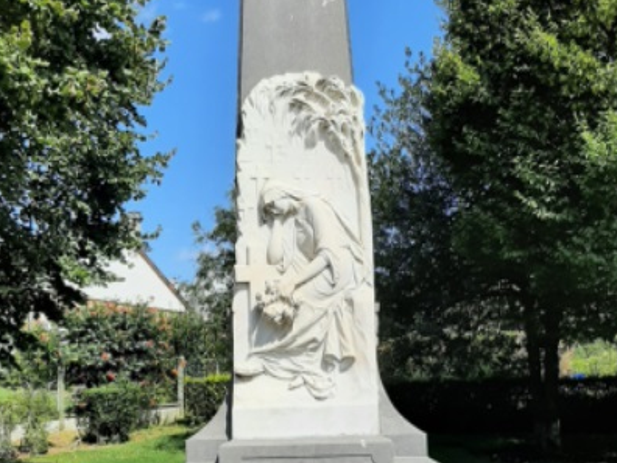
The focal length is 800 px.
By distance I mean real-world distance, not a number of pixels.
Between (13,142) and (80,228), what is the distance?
3.09 meters

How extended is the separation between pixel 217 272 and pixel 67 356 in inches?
448

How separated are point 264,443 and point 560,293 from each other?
11147 millimetres

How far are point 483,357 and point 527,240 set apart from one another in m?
4.65

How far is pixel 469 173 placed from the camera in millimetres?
15038

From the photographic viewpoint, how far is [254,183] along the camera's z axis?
5516 millimetres

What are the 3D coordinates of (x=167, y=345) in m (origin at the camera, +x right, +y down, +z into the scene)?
(-4.31, 3.47, 24.39)

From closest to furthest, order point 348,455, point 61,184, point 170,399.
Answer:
point 348,455 → point 61,184 → point 170,399

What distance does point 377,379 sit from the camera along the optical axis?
211 inches

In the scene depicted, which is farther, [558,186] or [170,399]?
[170,399]

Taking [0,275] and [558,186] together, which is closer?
[0,275]

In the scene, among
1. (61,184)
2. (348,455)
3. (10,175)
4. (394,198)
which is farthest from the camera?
(394,198)

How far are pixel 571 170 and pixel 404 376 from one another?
8246 mm

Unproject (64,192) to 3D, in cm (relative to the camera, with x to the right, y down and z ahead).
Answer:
(-363, -56, 1219)

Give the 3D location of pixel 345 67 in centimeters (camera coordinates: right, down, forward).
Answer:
(25, -111, 569)

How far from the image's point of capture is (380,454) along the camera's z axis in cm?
486

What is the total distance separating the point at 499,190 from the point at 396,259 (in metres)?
3.99

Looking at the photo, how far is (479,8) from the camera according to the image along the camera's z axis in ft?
48.3

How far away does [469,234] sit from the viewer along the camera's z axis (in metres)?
14.8

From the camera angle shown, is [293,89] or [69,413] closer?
[293,89]

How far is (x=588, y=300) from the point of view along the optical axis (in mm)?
14493

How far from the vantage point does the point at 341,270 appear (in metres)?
5.32

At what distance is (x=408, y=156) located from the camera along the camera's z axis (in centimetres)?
1948
